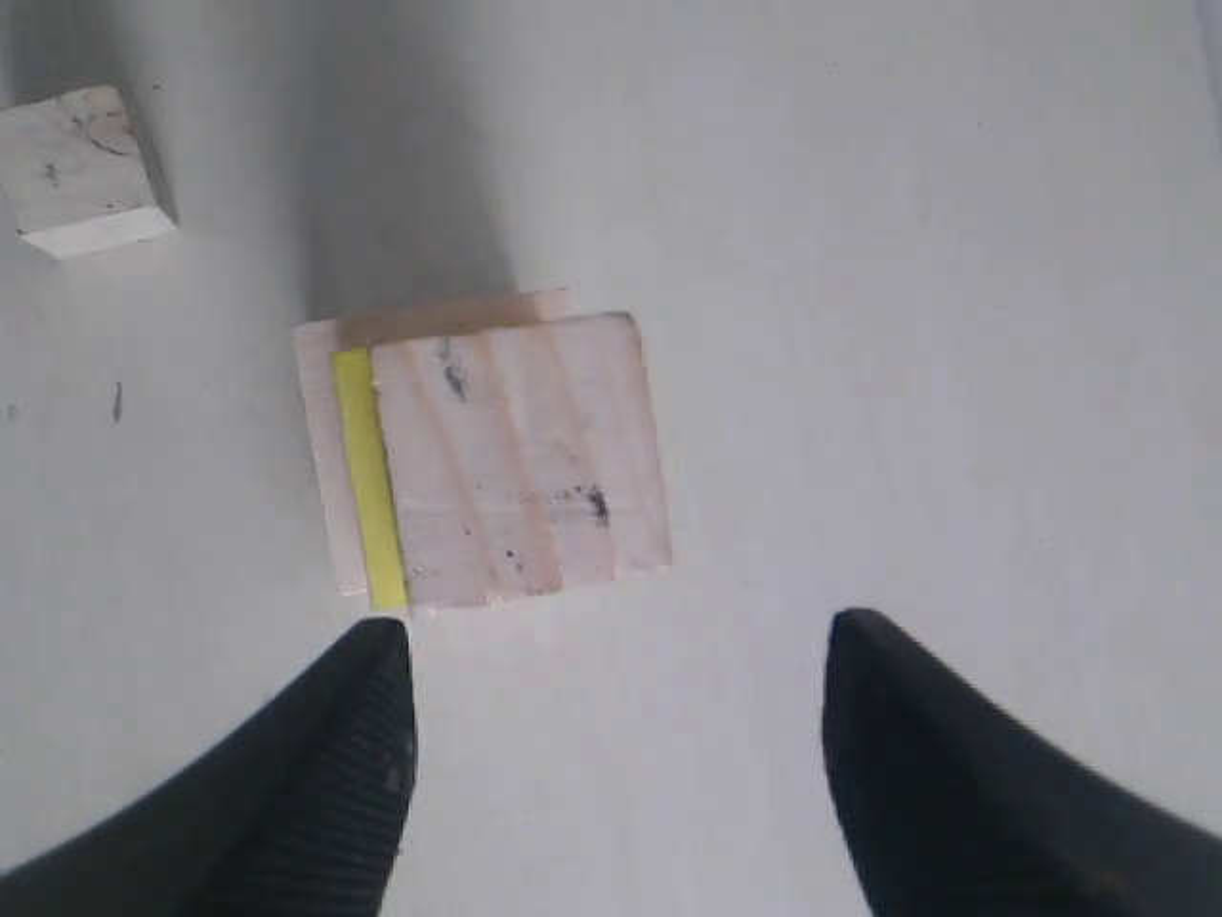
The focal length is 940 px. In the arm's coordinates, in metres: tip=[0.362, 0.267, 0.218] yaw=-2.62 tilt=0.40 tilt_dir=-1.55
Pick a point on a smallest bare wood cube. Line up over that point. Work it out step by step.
Smallest bare wood cube: at (79, 169)
Spot straight below the gripper: (549, 597)
Offset right in the image ~ -0.130 m
Offset up in the image ~ 0.111 m
Image right, in the arm's axes = (cos(yaw), sin(yaw)) = (cos(-2.62), sin(-2.62)) = (-0.867, -0.498)
Image up, in the arm's axes = (-sin(yaw), cos(yaw)) = (0.498, -0.867)
Move = offset right * image right + offset up * image up = -0.130 * (-0.867, -0.498) + 0.111 * (0.498, -0.867) = (0.168, -0.031) m
New position = tip + move = (0.362, 0.267) + (0.168, -0.031) = (0.530, 0.236) m
Length of the move = sqrt(0.168**2 + (-0.031)**2) = 0.171 m
Lined up before moving (within 0.02 m)? 0.171 >= 0.02, so no
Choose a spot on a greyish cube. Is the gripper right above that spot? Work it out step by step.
Greyish cube: at (520, 459)
Spot straight below the gripper: (549, 597)
Offset right in the image ~ -0.006 m
Offset up in the image ~ 0.025 m
Image right, in the arm's axes = (cos(yaw), sin(yaw)) = (cos(-2.62), sin(-2.62)) = (-0.867, -0.498)
Image up, in the arm's axes = (-sin(yaw), cos(yaw)) = (0.498, -0.867)
Move = offset right * image right + offset up * image up = -0.006 * (-0.867, -0.498) + 0.025 * (0.498, -0.867) = (0.018, -0.019) m
New position = tip + move = (0.362, 0.267) + (0.018, -0.019) = (0.380, 0.248) m
Length of the move = sqrt(0.018**2 + (-0.019)**2) = 0.026 m
Lined up (within 0.02 m)? 0.026 >= 0.02, so no
